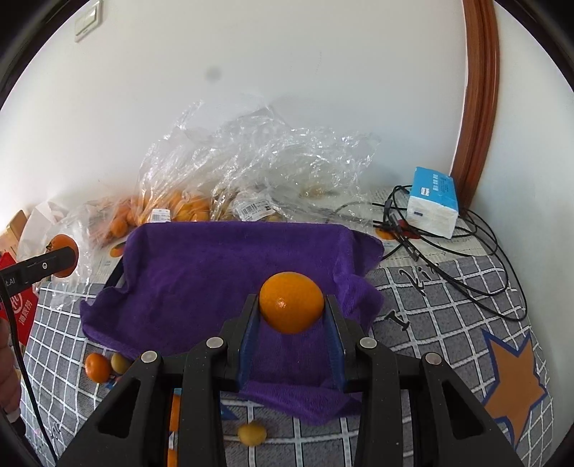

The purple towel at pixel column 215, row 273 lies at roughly 27.8 centimetres from the camera.
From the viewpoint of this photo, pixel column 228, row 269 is 28.3 centimetres away.
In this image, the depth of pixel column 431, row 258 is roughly 27.8 centimetres.
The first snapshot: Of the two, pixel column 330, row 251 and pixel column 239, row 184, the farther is pixel column 239, row 184.
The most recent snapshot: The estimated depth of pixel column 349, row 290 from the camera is 21.2 centimetres.
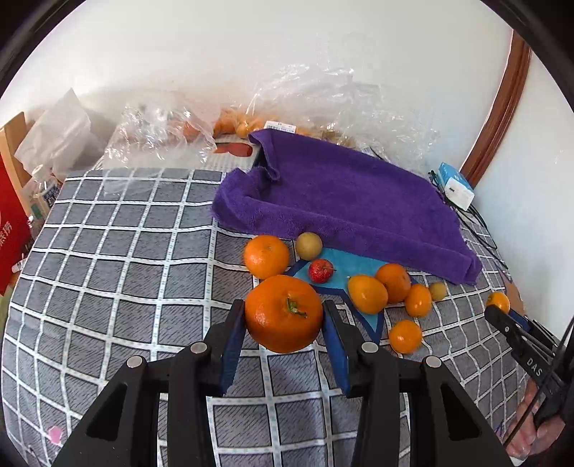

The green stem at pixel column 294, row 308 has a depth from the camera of 10.1 centimetres.
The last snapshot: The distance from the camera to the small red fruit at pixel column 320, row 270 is 19.5 centimetres.
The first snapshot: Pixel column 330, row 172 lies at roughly 34.0 centimetres from the camera.
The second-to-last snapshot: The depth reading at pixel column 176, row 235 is 30.9 centimetres.
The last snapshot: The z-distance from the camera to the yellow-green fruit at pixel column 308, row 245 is 20.5 centimetres.
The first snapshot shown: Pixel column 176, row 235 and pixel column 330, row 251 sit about 23.1 centimetres from each other.
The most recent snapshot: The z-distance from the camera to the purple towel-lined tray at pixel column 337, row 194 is 29.7 centimetres.
